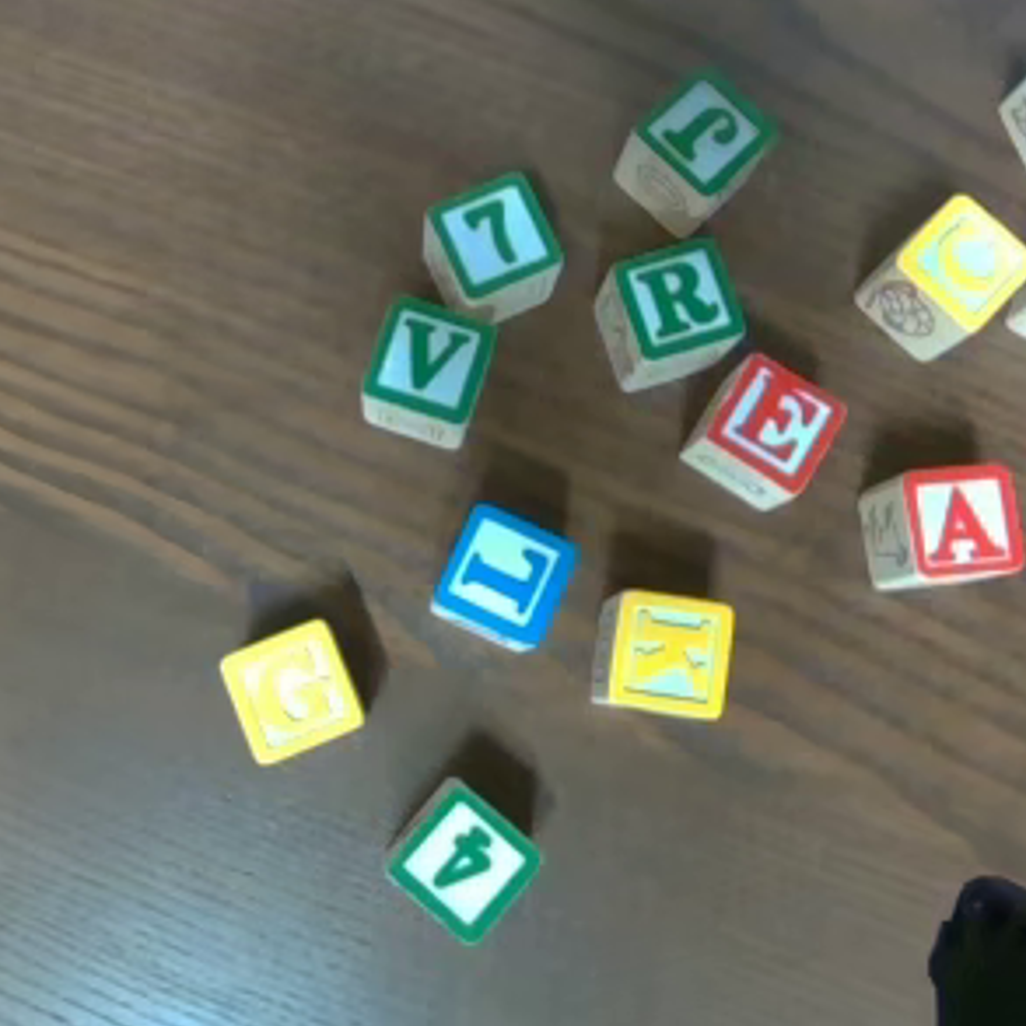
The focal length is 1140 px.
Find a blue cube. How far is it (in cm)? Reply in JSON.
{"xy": [498, 593], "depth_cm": 29.9}
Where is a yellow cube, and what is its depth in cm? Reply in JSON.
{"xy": [288, 684], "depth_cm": 29.7}
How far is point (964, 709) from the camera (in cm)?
32.4
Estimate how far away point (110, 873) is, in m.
0.32
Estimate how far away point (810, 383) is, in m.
0.34
